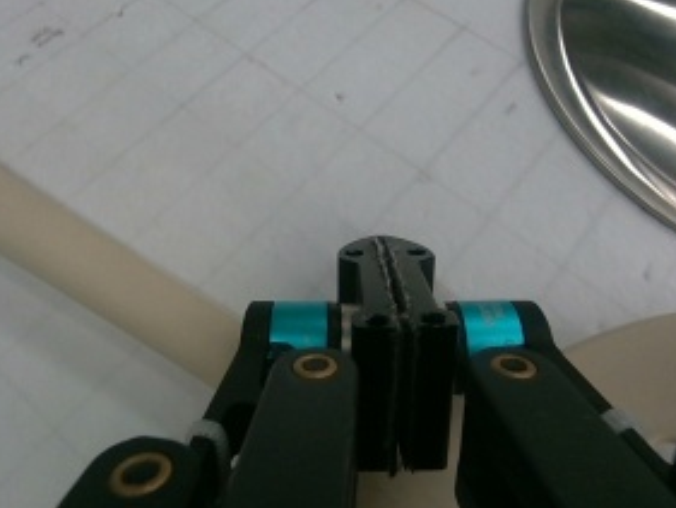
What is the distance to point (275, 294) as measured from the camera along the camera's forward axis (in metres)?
0.11

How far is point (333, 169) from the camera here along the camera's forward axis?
122mm

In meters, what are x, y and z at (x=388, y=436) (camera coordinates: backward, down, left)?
(-0.075, 0.026, -0.007)

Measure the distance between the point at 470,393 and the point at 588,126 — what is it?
91 mm

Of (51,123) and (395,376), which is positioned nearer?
(395,376)

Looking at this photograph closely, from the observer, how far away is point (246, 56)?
137mm

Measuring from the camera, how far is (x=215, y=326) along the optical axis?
0.322 ft

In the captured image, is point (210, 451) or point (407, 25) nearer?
point (210, 451)

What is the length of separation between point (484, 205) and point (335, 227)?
1.36 inches

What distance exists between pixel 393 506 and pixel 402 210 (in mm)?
62

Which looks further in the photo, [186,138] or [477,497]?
[186,138]

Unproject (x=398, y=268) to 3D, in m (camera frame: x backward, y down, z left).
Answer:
(-0.087, 0.002, -0.010)

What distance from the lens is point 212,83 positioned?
13.2 cm

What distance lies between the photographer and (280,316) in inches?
3.23

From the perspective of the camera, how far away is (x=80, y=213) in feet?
0.38

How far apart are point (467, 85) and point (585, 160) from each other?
0.03m

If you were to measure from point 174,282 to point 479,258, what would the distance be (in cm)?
6.5

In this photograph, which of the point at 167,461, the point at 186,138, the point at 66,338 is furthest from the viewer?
the point at 186,138

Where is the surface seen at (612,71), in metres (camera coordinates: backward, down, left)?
(-0.135, -0.047, -0.070)

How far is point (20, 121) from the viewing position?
12.5 cm

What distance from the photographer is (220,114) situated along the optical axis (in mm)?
128

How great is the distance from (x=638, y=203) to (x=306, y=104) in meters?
0.08

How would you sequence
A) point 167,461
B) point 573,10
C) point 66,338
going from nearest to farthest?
1. point 167,461
2. point 66,338
3. point 573,10
